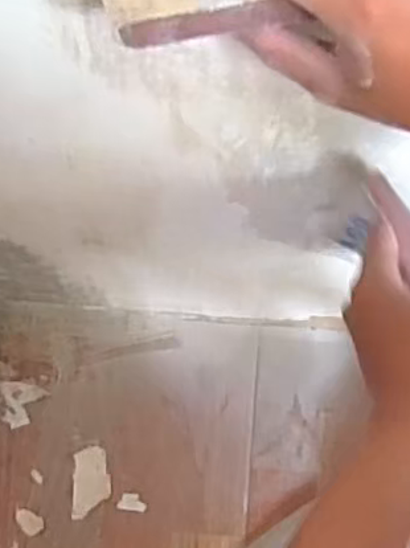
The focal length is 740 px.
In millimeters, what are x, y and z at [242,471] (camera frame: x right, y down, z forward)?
(30, 163, 596)

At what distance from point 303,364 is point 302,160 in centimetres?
23.5

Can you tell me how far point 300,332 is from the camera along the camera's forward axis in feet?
2.15

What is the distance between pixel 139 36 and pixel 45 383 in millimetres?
373

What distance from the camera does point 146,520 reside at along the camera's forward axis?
578 mm

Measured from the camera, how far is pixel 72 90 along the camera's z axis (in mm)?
438

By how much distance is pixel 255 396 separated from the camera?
24.84 inches

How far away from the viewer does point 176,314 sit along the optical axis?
0.67m

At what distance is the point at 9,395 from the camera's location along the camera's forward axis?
63.4 cm

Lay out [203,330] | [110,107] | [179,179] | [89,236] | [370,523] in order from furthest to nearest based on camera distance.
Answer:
[203,330] > [89,236] > [179,179] > [110,107] > [370,523]

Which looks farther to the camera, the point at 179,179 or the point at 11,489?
the point at 11,489

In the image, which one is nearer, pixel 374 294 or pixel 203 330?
pixel 374 294

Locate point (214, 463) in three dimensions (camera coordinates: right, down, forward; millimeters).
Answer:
(8, 157, 599)

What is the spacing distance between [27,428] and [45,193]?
0.21 m

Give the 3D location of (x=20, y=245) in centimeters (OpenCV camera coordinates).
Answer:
(-14.0, -2.0, 58.8)

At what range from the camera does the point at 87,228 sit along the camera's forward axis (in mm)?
560

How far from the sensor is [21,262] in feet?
2.02

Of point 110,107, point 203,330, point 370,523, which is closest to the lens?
point 370,523

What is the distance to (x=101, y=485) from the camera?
0.59 metres

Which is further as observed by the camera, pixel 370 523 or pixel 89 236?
pixel 89 236

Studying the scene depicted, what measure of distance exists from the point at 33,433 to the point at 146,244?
0.19 meters

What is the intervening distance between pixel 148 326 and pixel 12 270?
0.12 meters

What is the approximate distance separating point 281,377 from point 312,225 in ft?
0.56
